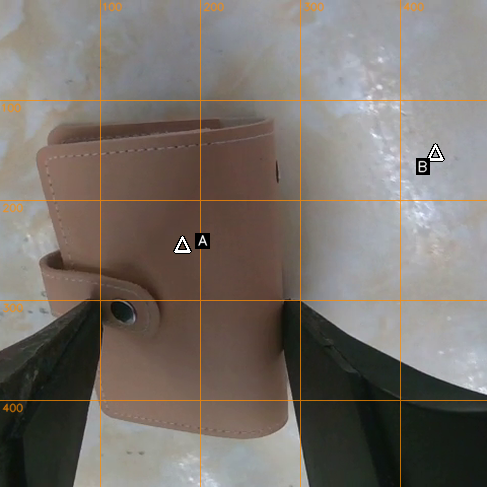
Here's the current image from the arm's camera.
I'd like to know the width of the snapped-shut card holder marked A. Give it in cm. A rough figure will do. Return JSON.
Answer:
{"estimate_cm": 8}
